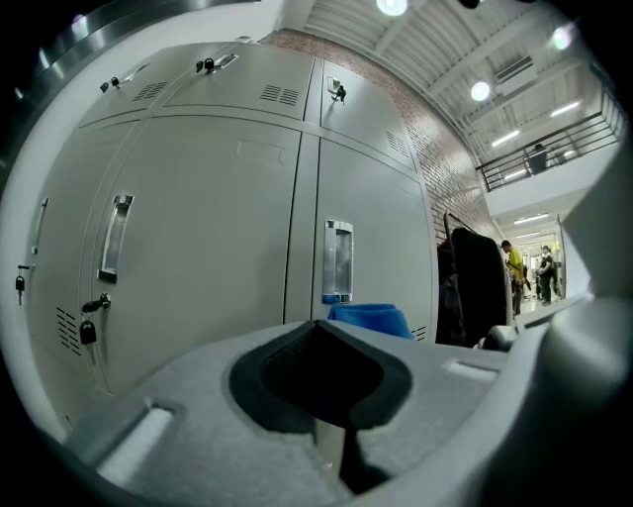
> Distance, the cloth near (368, 318) to the handle near (337, 259)? Measure in m. Number only.
0.088
> Distance, the point at (193, 299) to the point at (329, 115)? Measure in m. Number only.
0.369
> Distance, the point at (262, 288) to the point at (342, 166)? Measure in m. Number only.
0.212
> Distance, the point at (410, 222) to the point at (269, 193)? Measure in m. Number only.
0.258
> Do you think the point at (293, 270) or the cloth near (368, 318) is closer to the camera?
cloth near (368, 318)
> In this photo, does the point at (269, 193) lie less than 0.1 m from the point the shot was taken from?
no
> Say the depth of the handle near (337, 259). Measure in m. Number only.
0.191
